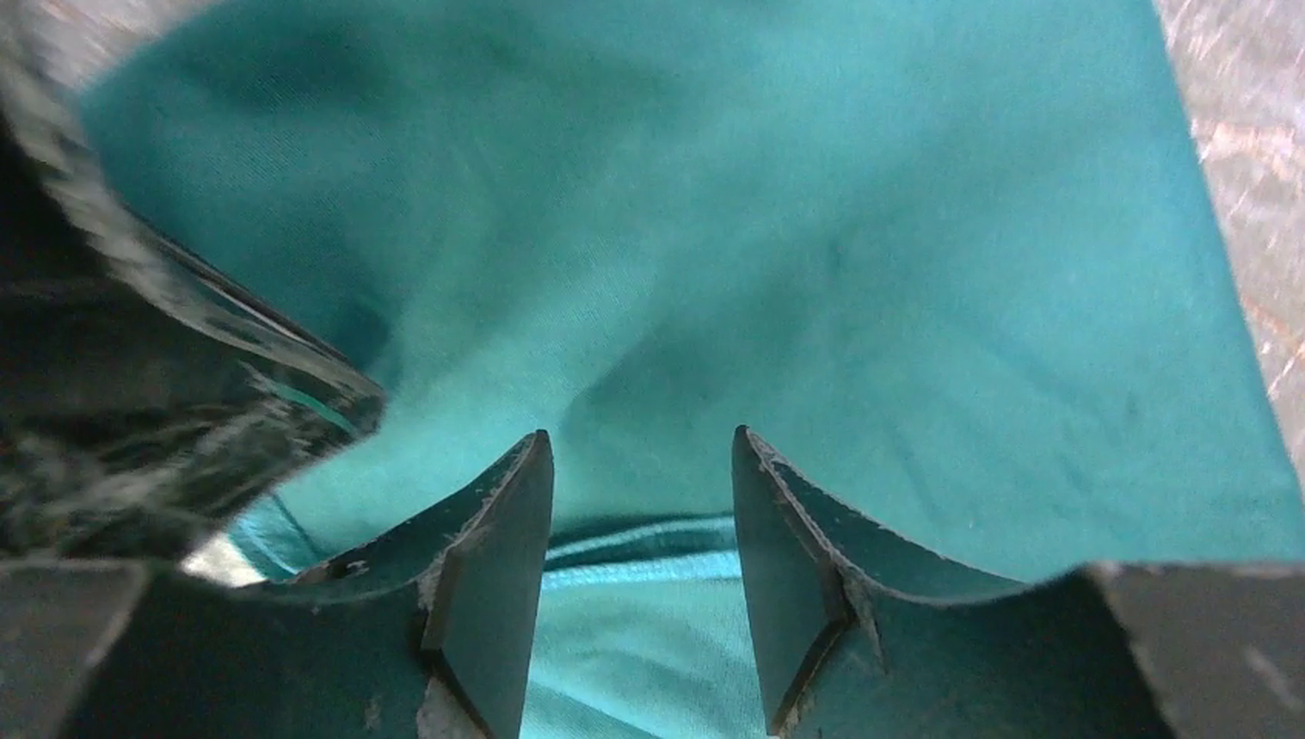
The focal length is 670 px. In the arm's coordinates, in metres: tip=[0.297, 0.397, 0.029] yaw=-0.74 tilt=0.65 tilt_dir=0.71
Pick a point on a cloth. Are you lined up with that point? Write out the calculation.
Cloth: pixel (650, 224)
Going straight down, the gripper lands at: (636, 421)
Error right in the image ≈ 0.004 m
Error up in the image ≈ 0.049 m
Image right, in the arm's axes = (cos(yaw), sin(yaw)) = (cos(-0.74), sin(-0.74)) = (0.738, -0.674)
Image up, in the arm's axes = (-sin(yaw), cos(yaw)) = (0.674, 0.738)
Move = error right × image right + error up × image up = 0.004 × (0.738, -0.674) + 0.049 × (0.674, 0.738) = (0.036, 0.033) m
Goal = tip + move = (0.297, 0.397) + (0.036, 0.033) = (0.333, 0.430) m
Length of the move = √(0.036² + 0.033²) = 0.049 m
Lined up (within 0.02 m)? 0.049 ≥ 0.02, so no
